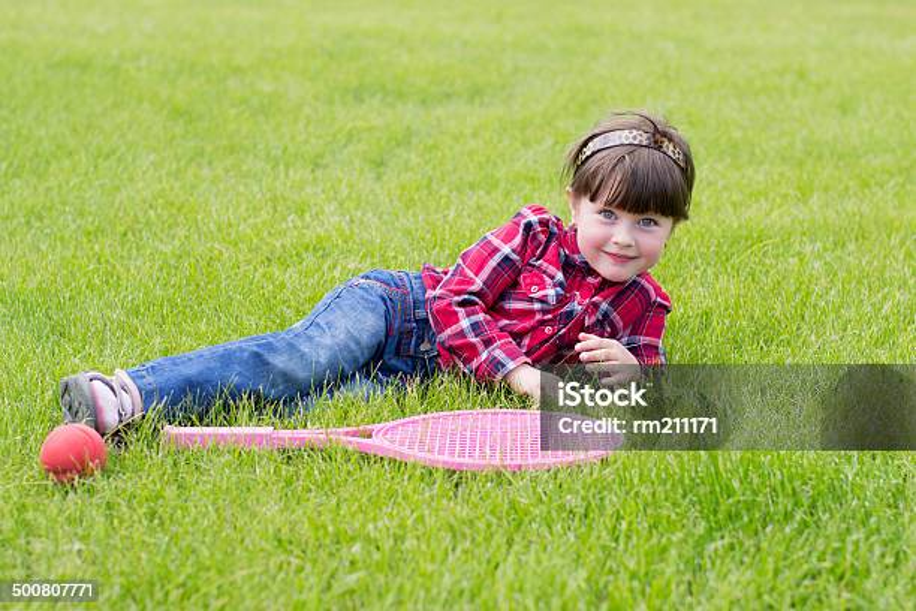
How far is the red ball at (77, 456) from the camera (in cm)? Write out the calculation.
Endpoints: (40, 452), (107, 452)
Physical span ≈ 16.0 cm
Apparent span = 107 - 40 = 67 px
Focal length ≈ 1080 px
Distance = focal length * physical span / apparent span = 1080 * 16.0 / 67 = 257.9 cm
